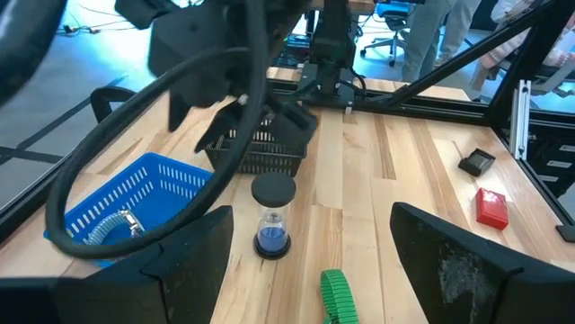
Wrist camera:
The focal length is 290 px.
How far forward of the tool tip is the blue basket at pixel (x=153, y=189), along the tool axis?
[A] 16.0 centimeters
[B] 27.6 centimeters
[B] 27.6 centimeters
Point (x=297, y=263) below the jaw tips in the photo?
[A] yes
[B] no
[A] yes
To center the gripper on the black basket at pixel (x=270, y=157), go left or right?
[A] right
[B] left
[B] left
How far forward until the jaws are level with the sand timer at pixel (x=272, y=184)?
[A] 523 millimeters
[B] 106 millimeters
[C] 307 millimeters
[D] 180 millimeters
[D] 180 millimeters
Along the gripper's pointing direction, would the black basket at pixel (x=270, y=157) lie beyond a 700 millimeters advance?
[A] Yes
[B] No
[B] No
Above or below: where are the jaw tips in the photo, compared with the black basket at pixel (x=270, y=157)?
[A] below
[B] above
[A] below
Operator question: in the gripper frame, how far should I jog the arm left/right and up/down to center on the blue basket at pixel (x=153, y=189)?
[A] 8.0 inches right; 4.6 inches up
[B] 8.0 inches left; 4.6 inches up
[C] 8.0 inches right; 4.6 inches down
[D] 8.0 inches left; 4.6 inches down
[D] 8.0 inches left; 4.6 inches down
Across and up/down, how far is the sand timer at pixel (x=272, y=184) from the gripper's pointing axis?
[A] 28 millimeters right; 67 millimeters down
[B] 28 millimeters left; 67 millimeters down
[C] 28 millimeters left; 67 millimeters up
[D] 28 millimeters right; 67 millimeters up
[B] 28 millimeters left; 67 millimeters down
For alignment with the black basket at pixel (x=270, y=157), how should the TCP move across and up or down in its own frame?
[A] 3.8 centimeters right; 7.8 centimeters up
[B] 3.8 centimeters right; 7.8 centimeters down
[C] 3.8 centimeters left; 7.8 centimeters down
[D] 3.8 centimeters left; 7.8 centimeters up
[C] 3.8 centimeters left; 7.8 centimeters down
